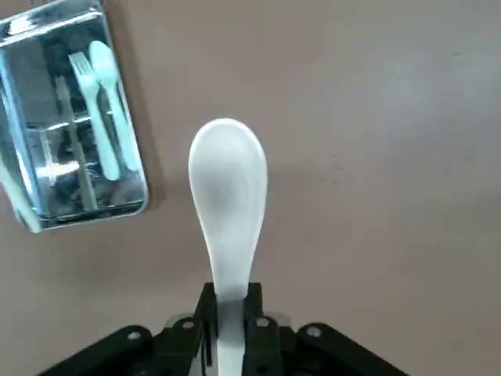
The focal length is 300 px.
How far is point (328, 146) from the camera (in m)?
0.34
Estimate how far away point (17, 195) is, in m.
0.41
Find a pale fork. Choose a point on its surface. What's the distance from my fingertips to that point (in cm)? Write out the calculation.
Where the fingertips would meet: pixel (234, 295), depth ≈ 15.6 cm
Pale fork: pixel (86, 76), depth ≈ 37.6 cm
Forward = object depth - fingertip depth = 37.6 - 15.6 = 22.0 cm
Right of the fingertips ≈ -19.8 cm
Down from the fingertips ≈ -19.6 cm
Distance = sqrt(forward^2 + right^2 + down^2) = sqrt(22.0^2 + (-19.8)^2 + (-19.6)^2) = 35.5 cm
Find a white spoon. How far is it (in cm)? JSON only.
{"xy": [228, 170], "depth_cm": 14.6}
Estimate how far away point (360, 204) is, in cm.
34.5
